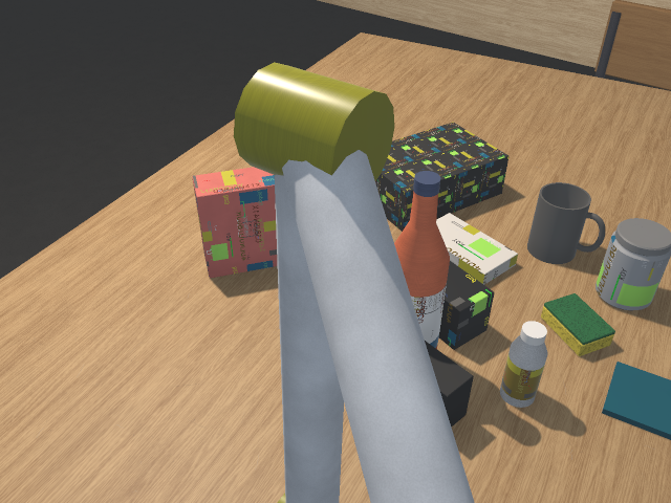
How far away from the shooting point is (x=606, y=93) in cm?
162.5

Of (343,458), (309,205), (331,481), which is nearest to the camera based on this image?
(309,205)

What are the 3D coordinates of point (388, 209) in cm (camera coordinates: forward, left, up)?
(118.6, -9.6, 7.7)

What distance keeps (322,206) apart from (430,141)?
3.234 feet

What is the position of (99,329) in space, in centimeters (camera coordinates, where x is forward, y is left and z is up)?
(97.6, 35.7, -11.8)

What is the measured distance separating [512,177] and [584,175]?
0.148 meters

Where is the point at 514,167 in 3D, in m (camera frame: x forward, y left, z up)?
(1.349, -0.369, 0.174)

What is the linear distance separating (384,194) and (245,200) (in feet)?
0.960

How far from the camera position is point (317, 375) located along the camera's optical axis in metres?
0.421

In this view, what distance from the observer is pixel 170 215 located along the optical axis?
1211 mm

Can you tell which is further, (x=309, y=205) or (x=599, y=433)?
(x=599, y=433)

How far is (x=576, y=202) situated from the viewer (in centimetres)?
109.8

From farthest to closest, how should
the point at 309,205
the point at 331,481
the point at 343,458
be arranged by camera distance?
the point at 343,458 > the point at 331,481 > the point at 309,205

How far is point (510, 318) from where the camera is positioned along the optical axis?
0.999 m

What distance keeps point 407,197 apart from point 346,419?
432 millimetres

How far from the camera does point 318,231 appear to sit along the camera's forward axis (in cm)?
30.8

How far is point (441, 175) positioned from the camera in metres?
1.161

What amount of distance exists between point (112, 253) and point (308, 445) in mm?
765

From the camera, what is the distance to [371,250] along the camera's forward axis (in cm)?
30.2

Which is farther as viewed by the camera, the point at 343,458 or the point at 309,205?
the point at 343,458

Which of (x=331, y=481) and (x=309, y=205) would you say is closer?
(x=309, y=205)

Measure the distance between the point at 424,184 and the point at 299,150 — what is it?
17.30 inches

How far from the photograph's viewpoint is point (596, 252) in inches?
44.38
